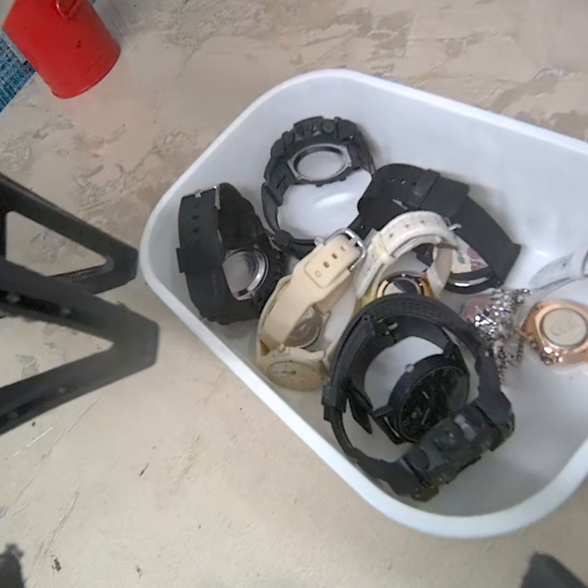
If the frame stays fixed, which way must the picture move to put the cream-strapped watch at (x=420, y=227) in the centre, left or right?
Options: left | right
left
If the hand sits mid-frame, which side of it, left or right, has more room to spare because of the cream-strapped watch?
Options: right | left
left
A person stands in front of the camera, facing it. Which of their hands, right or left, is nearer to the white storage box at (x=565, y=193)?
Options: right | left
left
